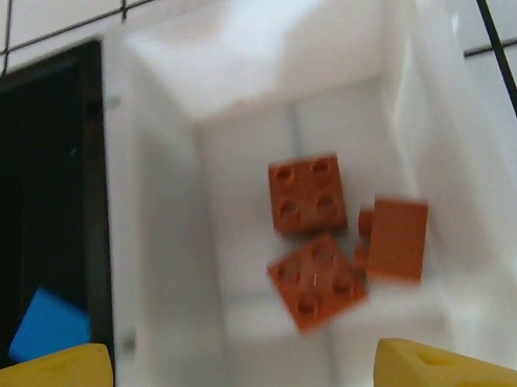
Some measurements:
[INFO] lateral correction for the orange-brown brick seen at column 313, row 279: right
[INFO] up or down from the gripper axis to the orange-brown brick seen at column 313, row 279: down
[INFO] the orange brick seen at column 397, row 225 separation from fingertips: 4 inches
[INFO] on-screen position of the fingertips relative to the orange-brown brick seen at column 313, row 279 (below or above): below
